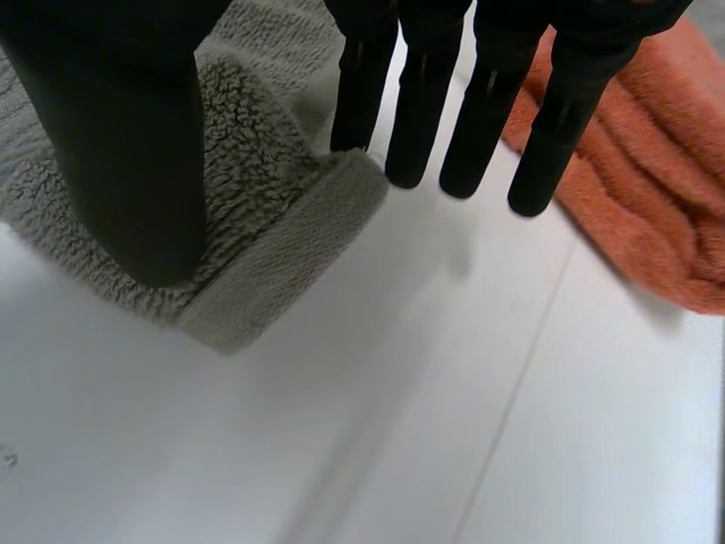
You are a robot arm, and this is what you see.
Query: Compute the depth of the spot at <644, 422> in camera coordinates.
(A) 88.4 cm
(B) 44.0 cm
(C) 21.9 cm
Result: (C)
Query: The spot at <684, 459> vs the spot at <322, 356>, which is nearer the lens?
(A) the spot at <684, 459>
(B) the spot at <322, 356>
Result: (B)
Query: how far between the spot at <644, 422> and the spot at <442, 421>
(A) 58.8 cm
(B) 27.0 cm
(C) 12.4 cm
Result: (C)
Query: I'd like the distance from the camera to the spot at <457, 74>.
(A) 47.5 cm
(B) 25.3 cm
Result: (B)
